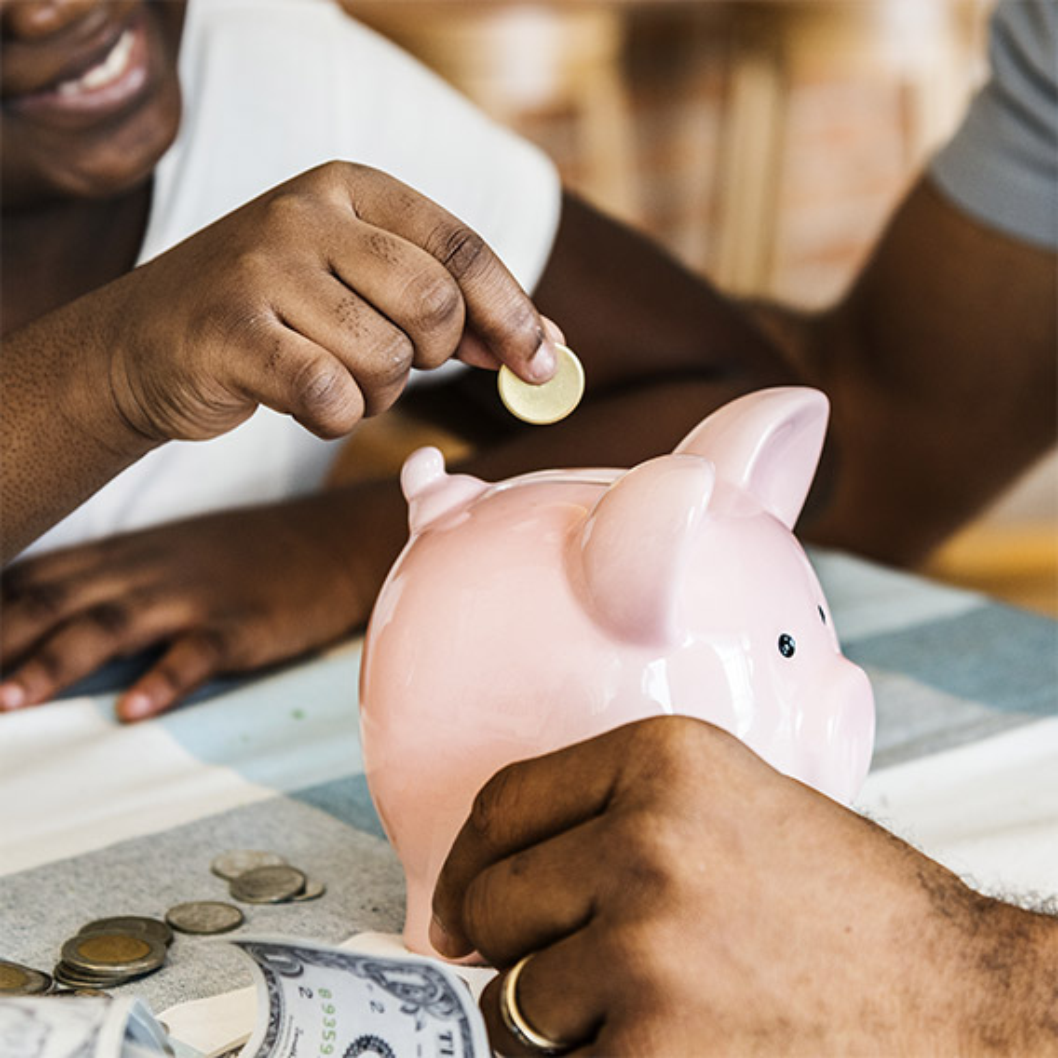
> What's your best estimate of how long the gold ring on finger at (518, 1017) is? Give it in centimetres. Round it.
2 centimeters
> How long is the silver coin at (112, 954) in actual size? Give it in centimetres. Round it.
3 centimeters
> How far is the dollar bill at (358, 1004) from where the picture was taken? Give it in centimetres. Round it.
62 centimeters
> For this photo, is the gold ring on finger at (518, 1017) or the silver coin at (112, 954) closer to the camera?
The gold ring on finger
